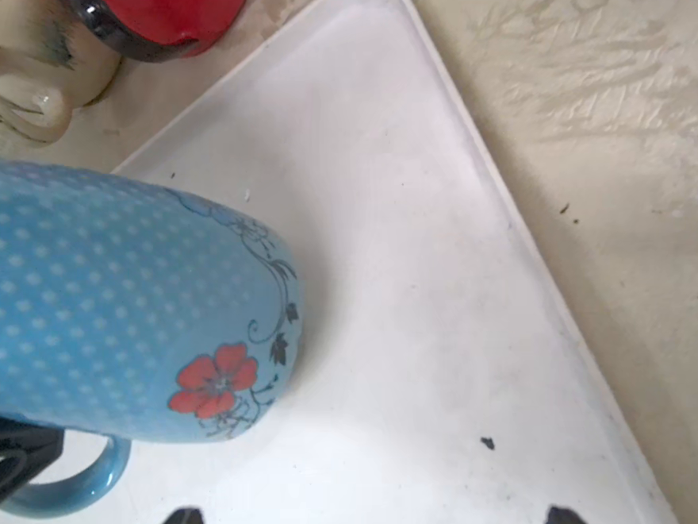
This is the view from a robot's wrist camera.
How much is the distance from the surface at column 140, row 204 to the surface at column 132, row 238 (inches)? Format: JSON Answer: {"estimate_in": 0.5}
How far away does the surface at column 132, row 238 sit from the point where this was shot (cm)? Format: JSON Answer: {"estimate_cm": 15.0}
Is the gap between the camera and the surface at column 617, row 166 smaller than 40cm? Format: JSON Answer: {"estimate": true}
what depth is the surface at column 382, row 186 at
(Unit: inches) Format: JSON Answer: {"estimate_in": 8.6}
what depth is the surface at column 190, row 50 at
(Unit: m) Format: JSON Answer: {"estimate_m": 0.294}
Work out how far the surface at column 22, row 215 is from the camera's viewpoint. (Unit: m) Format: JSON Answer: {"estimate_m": 0.136}
